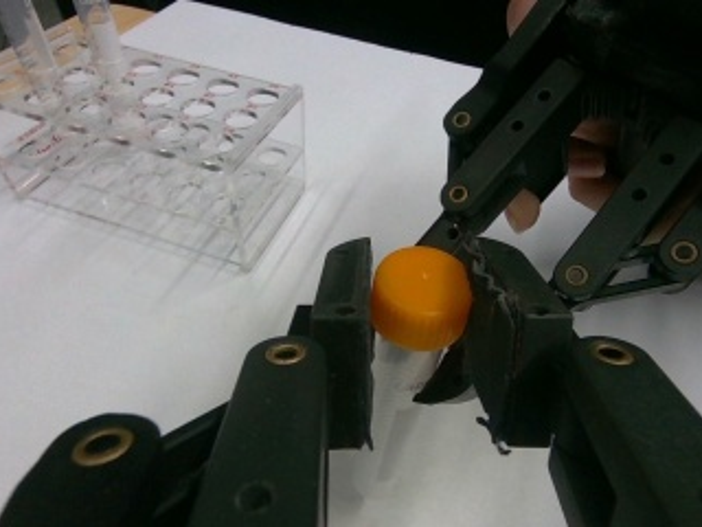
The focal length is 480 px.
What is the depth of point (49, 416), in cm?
20.2
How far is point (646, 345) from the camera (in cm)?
25.5
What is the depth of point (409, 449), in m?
0.207
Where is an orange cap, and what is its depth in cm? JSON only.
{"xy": [422, 293], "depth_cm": 9.3}
